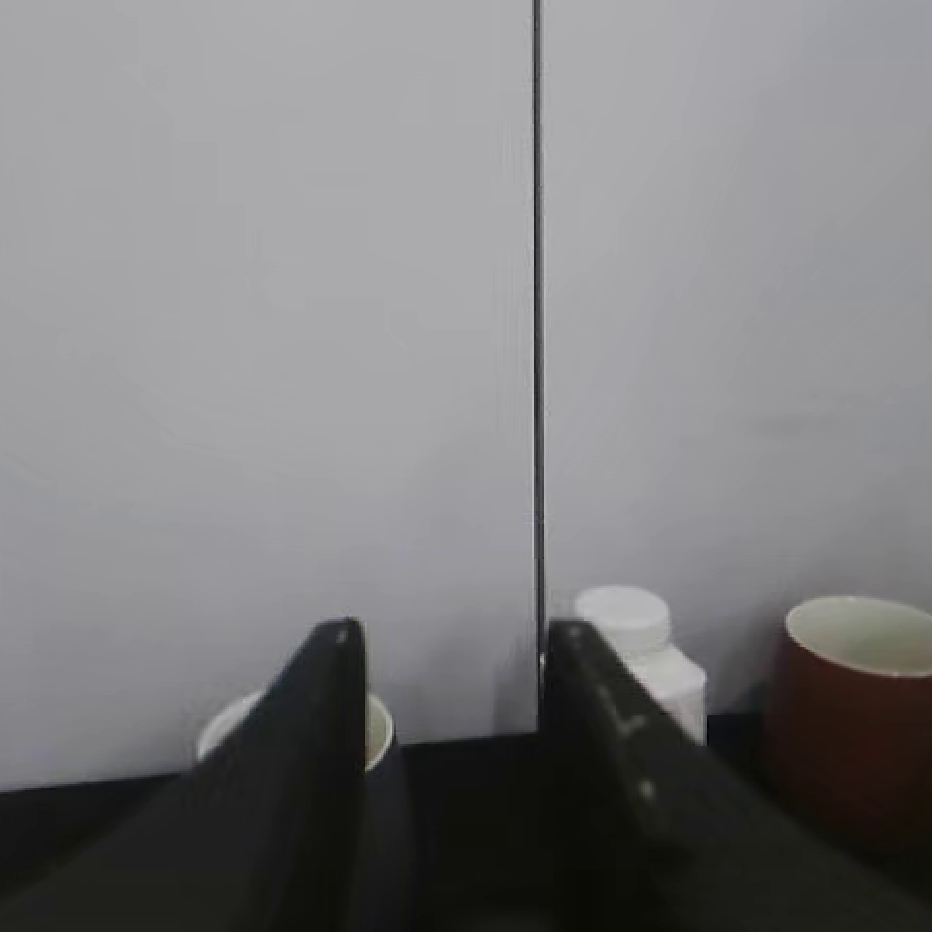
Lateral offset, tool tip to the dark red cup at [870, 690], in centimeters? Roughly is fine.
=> right 19 centimeters
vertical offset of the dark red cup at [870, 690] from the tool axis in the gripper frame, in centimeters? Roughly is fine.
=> down 18 centimeters
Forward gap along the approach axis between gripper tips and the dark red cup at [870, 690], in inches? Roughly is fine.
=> 10 inches
